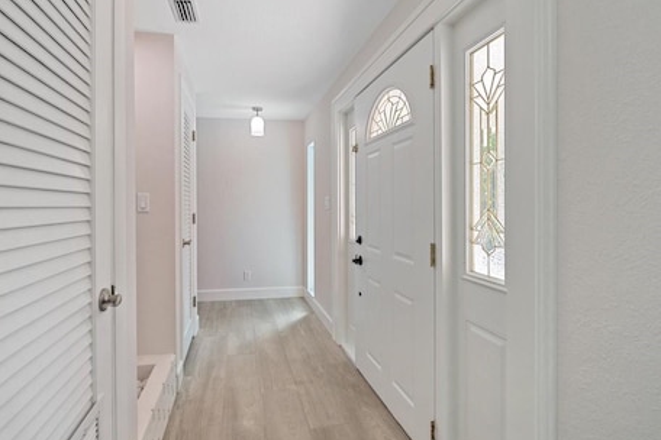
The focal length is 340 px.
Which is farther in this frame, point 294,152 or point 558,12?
point 294,152

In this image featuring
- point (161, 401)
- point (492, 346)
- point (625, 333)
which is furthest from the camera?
point (161, 401)

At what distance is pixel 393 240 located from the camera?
6.74ft

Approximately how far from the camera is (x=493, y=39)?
4.34 feet

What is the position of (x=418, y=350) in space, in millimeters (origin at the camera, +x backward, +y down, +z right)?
(-1830, 649, 419)

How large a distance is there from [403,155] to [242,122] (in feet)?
10.3

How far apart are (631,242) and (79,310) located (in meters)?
1.31

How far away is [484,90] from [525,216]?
1.86 feet

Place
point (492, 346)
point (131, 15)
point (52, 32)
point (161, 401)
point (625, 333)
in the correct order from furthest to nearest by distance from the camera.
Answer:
point (161, 401)
point (492, 346)
point (131, 15)
point (625, 333)
point (52, 32)

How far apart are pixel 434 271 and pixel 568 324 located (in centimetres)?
68

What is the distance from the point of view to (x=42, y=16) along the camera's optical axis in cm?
61

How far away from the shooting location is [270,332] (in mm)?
3416

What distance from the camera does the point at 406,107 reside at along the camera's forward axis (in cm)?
187

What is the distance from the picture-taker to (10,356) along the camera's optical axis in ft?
1.82

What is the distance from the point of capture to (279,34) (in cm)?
220

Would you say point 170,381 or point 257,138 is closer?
point 170,381

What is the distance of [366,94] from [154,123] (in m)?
1.46

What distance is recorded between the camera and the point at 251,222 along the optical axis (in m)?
4.54

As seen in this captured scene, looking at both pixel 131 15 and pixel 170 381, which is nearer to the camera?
pixel 131 15

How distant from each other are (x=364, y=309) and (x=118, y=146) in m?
1.97

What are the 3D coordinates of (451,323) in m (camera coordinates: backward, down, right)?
(-1.60, 0.44, 0.51)

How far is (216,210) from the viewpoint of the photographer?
4398 mm

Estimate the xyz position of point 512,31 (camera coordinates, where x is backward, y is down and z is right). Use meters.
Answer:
(-1.12, -0.60, 0.56)
